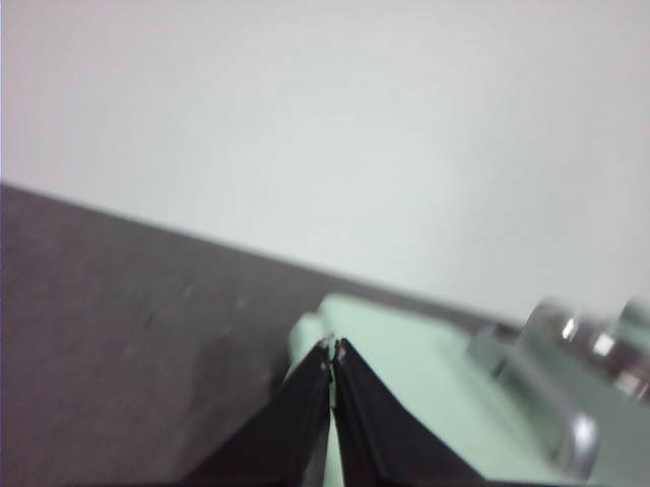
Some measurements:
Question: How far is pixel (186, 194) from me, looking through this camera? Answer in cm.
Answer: approx. 69.6 centimeters

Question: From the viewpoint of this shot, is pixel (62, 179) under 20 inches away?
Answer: no

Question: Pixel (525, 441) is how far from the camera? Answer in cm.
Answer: approx. 31.5 centimeters

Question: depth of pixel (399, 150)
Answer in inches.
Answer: approx. 29.2 inches

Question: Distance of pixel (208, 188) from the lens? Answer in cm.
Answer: approx. 70.0 centimeters

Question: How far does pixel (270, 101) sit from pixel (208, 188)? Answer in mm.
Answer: approx. 159 millimeters

